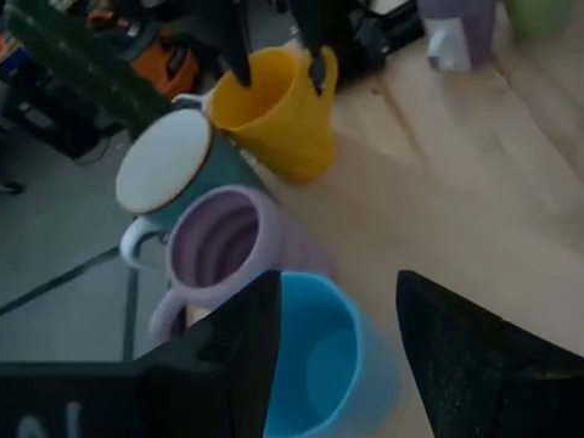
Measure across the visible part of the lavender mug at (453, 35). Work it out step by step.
Actual span ≈ 8.2 cm
Edges: (427, 35), (492, 35)
Apparent span = 492 - 427 = 65 px
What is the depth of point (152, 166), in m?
0.295
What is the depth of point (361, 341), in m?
0.184
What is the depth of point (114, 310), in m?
1.900
